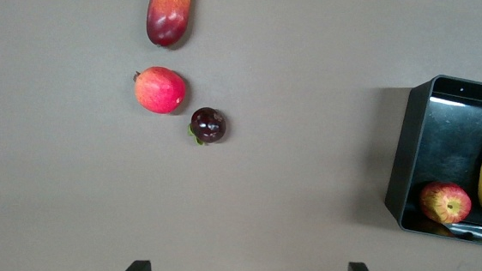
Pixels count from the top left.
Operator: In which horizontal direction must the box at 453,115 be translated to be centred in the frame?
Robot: left
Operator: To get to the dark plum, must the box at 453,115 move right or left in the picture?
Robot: left
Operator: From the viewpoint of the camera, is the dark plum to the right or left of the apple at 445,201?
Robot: left
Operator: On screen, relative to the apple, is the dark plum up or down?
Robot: up
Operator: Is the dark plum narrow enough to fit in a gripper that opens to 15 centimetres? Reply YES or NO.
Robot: YES
